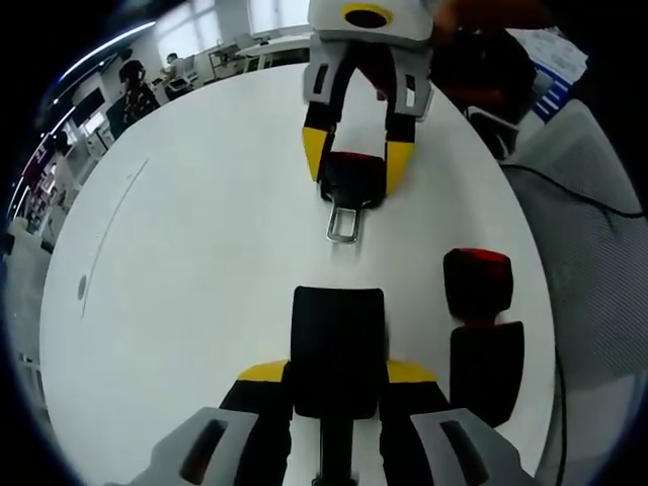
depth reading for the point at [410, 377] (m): 0.08
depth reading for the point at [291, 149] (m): 0.21
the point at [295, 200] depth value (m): 0.18
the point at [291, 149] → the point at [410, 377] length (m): 0.23
